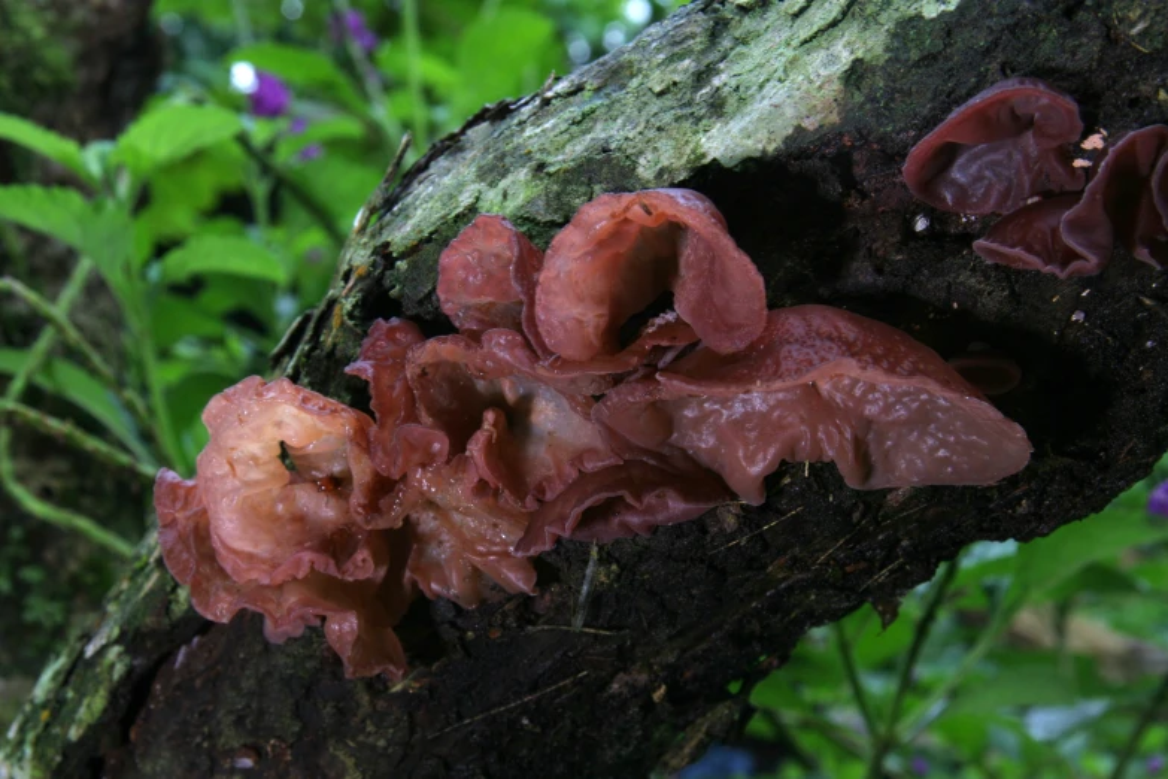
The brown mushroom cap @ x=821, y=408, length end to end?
~2.4 inches
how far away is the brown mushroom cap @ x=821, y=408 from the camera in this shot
~7.6 inches
